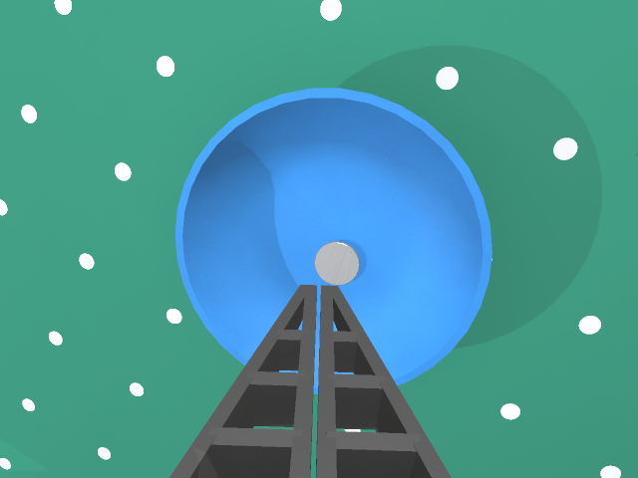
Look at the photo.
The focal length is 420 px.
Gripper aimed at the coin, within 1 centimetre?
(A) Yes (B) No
(B)
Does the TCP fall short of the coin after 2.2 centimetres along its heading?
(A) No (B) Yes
(B)
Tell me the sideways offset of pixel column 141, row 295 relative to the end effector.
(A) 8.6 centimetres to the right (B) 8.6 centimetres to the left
(B)
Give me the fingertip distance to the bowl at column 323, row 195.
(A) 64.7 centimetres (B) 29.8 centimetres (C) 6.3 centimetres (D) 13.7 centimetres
(C)
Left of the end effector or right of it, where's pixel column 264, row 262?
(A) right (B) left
(B)
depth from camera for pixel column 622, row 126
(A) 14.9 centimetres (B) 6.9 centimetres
(A)
